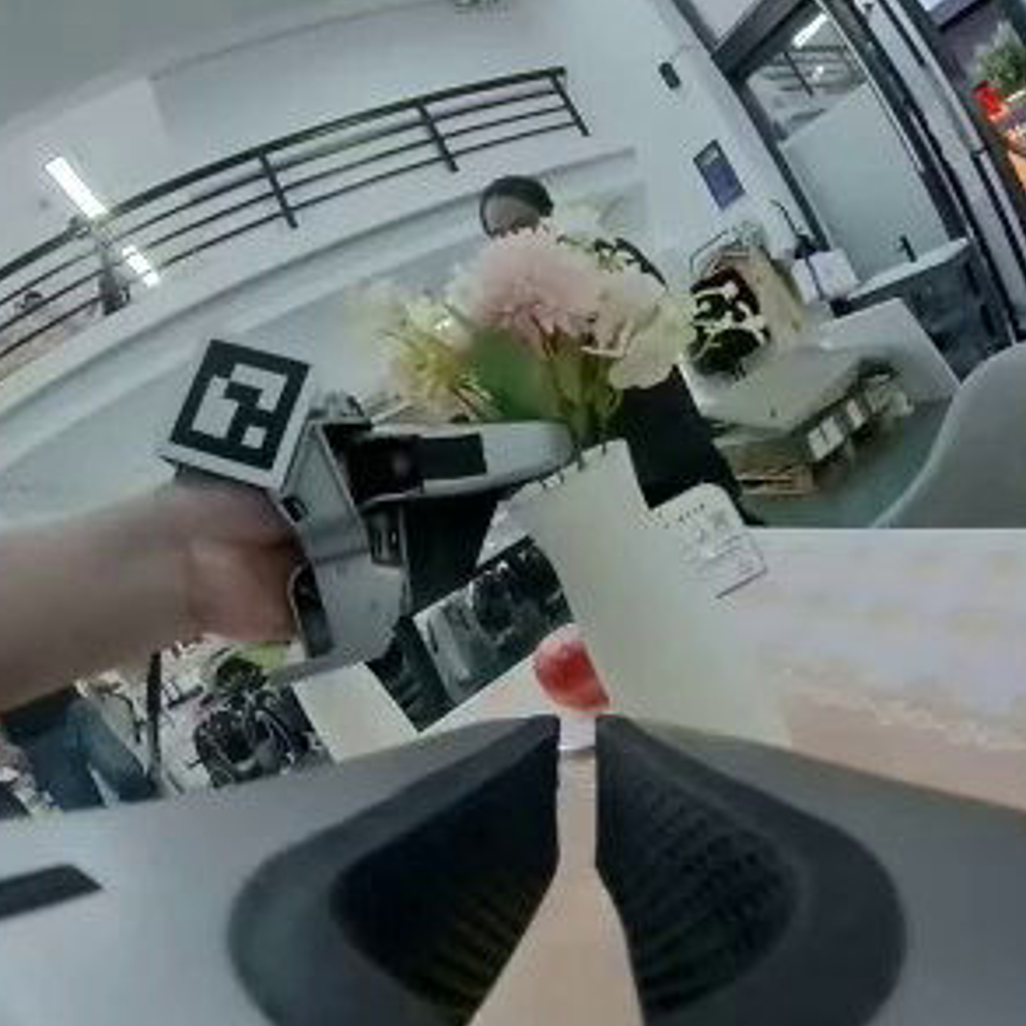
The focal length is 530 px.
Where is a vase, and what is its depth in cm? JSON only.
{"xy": [639, 593], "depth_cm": 28.1}
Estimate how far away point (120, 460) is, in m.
2.856
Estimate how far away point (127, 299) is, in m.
2.924
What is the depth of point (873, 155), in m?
2.813
